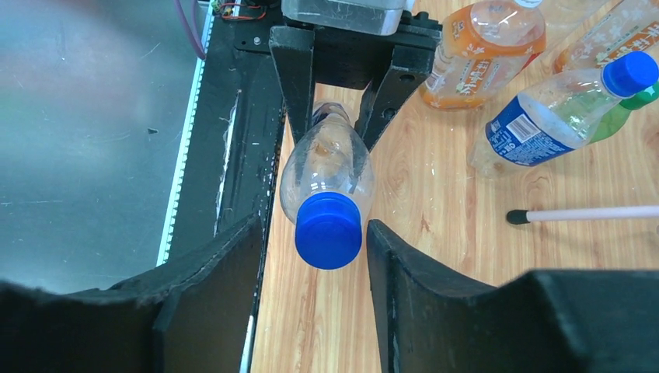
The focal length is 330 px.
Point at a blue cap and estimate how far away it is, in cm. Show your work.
Position in the image: (328, 227)
Edge pixels: (328, 192), (328, 269)
Apparent size = 269 − 192 = 77 px
Physical size ≈ 3.5 cm
Depth = focal length × physical size ÷ apparent size = 330 × 3.5 ÷ 77 = 15.0 cm
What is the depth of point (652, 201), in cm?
46.4
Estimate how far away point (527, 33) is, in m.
0.340
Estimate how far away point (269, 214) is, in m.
0.437
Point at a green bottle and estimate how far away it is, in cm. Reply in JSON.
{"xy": [611, 126], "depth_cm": 36.5}
